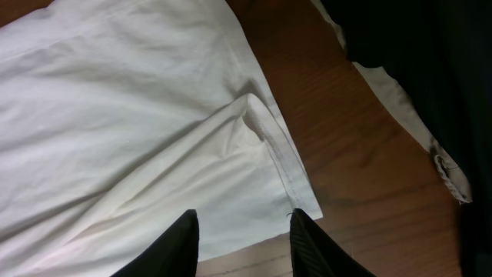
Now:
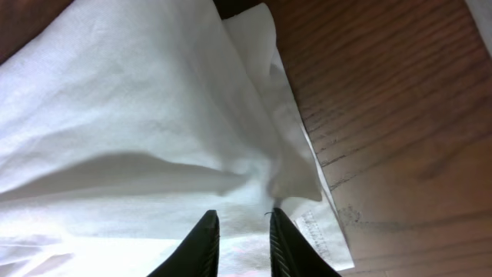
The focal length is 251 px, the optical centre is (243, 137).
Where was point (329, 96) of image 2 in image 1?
[304, 116]
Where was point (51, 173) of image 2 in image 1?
[137, 157]
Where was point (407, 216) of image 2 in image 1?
[356, 194]
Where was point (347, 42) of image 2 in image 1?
[311, 89]
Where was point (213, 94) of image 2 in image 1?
[244, 111]
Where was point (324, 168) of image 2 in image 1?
[304, 159]
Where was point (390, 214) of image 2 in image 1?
[346, 193]
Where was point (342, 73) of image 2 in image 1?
[310, 104]
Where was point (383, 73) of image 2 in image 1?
[330, 105]
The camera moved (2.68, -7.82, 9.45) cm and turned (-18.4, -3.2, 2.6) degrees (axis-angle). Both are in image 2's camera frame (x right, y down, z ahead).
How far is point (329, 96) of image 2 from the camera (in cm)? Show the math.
In image 1: (304, 116)
Lens distortion: small
Corrected for the turn = (304, 116) rotated by (18.4, 3.2, -2.6) degrees = (322, 25)
Shift in y = 25 - 96 = -71 px
Pixels from centre = 25 - 137 = -112 px
Depth = (focal length * move down - pixels from centre * move ahead) / shift = (251 * (-7.82) - (-112) * 9.45) / (-71) = (-1962.82 - (-1058.4)) / (-71) = -904.42 / (-71) = 12.7 cm
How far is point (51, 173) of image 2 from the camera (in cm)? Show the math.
In image 1: (137, 157)
Lens distortion: small
Corrected for the turn = (137, 157) rotated by (18.4, 3.2, -2.6) degrees = (150, 80)
Shift in x = 150 - 51 = 99 px
Pixels from centre = 150 - 243 = -93 px
Depth = (focal length * move right - pixels from centre * move ahead) / shift = (251 * 2.68 - (-93) * 9.45) / 99 = (672.68 - (-878.85)) / 99 = 1551.53 / 99 = 15.7 cm
